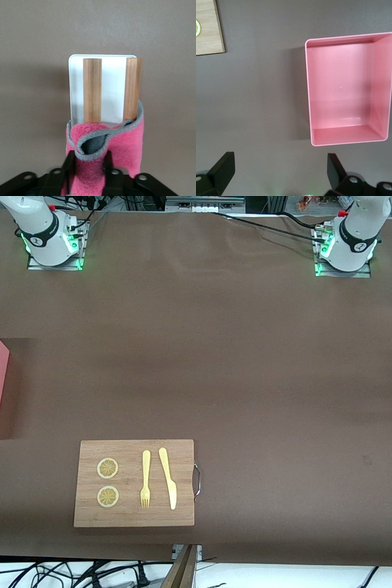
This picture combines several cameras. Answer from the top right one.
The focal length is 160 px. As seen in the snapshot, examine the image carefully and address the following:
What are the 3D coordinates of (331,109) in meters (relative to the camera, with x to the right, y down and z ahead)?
(0.135, 0.041, 0.574)

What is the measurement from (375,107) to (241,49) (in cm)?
49.6

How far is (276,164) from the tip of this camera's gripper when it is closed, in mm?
519

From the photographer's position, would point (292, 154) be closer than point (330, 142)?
No

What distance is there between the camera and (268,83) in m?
0.55

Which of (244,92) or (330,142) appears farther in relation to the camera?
(244,92)

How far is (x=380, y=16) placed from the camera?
19.54 inches

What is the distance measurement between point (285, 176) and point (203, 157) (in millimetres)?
342

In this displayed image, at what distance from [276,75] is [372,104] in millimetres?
356

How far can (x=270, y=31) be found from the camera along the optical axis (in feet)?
1.67

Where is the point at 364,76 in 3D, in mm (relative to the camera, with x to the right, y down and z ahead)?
(245, -73, 545)

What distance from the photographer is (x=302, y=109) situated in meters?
0.57

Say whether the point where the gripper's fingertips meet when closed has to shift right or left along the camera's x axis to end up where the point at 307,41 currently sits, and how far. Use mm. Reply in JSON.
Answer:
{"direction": "right", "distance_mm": 49}

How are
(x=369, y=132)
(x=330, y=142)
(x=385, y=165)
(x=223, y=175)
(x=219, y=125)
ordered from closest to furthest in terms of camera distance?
(x=223, y=175)
(x=330, y=142)
(x=369, y=132)
(x=219, y=125)
(x=385, y=165)

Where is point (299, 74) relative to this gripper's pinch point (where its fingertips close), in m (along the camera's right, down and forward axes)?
(0.031, -0.142, 0.379)

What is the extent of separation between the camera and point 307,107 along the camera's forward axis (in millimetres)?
573

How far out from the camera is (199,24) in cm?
48.8

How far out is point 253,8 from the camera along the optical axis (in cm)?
49.0

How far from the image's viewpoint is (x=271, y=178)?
653 mm

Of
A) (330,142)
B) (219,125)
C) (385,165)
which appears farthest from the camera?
(385,165)

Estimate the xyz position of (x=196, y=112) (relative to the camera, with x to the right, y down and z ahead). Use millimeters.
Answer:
(-362, 52, 577)

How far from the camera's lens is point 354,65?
1.755 feet

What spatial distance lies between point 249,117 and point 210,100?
0.15 meters

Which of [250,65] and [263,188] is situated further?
[263,188]

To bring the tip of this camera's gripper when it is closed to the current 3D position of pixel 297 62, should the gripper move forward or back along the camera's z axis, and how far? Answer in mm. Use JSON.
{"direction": "forward", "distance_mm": 369}

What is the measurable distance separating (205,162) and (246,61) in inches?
17.66

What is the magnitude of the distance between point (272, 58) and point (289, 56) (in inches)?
2.18
